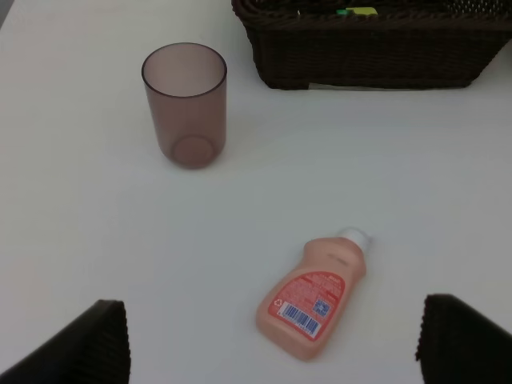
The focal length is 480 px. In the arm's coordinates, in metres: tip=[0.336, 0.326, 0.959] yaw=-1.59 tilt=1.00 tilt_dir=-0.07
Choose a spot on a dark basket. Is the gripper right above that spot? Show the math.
Dark basket: at (420, 44)
Going straight down, the gripper lands: below the picture
Gap right in the picture ≈ 0.168 m
Gap up in the picture ≈ 0.342 m
Picture right, in the arm's axes = (cos(yaw), sin(yaw)) = (cos(-1.59), sin(-1.59)) = (-0.019, -1.000)
Picture up, in the arm's axes = (-sin(yaw), cos(yaw)) = (1.000, -0.019)
Move = gap right × picture right + gap up × picture up = 0.168 × (-0.019, -1.000) + 0.342 × (1.000, -0.019) = (0.339, -0.174) m
New position = tip + move = (0.336, 0.326) + (0.339, -0.174) = (0.675, 0.152) m
Distance to move = √(0.339² + (-0.174)²) = 0.381 m
Lined up (within 0.02 m)? 0.381 ≥ 0.02, so no
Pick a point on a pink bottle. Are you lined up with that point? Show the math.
Pink bottle: at (299, 314)
Going straight down, the gripper lands: below the picture
Gap right in the picture ≈ 0.043 m
Gap up in the picture ≈ 0.083 m
Picture right, in the arm's axes = (cos(yaw), sin(yaw)) = (cos(-1.59), sin(-1.59)) = (-0.019, -1.000)
Picture up, in the arm's axes = (-sin(yaw), cos(yaw)) = (1.000, -0.019)
Move = gap right × picture right + gap up × picture up = 0.043 × (-0.019, -1.000) + 0.083 × (1.000, -0.019) = (0.082, -0.045) m
New position = tip + move = (0.336, 0.326) + (0.082, -0.045) = (0.418, 0.281) m
Distance to move = √(0.082² + (-0.045)²) = 0.094 m
Lined up (within 0.02 m)? 0.094 ≥ 0.02, so no
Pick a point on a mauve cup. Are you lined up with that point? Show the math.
Mauve cup: at (184, 74)
Going straight down, the gripper lands: below the picture
Gap right in the picture ≈ -0.056 m
Gap up in the picture ≈ 0.292 m
Picture right, in the arm's axes = (cos(yaw), sin(yaw)) = (cos(-1.59), sin(-1.59)) = (-0.019, -1.000)
Picture up, in the arm's axes = (-sin(yaw), cos(yaw)) = (1.000, -0.019)
Move = gap right × picture right + gap up × picture up = -0.056 × (-0.019, -1.000) + 0.292 × (1.000, -0.019) = (0.293, 0.050) m
New position = tip + move = (0.336, 0.326) + (0.293, 0.050) = (0.629, 0.376) m
Distance to move = √(0.293² + 0.050²) = 0.297 m
Lined up (within 0.02 m)? 0.297 ≥ 0.02, so no
